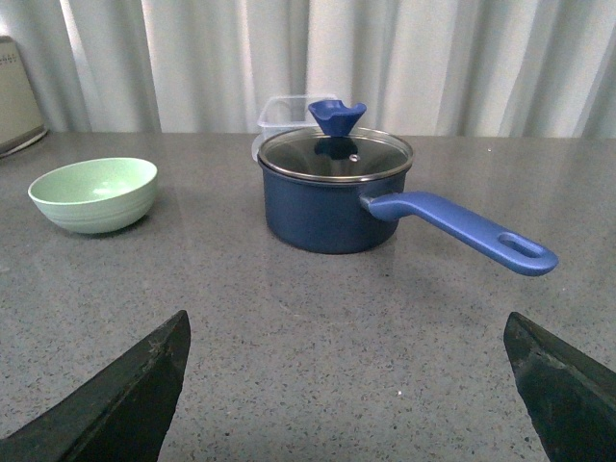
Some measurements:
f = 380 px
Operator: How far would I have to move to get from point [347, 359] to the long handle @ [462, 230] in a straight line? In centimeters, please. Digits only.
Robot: 12.3
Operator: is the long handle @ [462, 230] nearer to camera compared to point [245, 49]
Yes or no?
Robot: yes
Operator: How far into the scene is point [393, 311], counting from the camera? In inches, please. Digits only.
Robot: 12.9
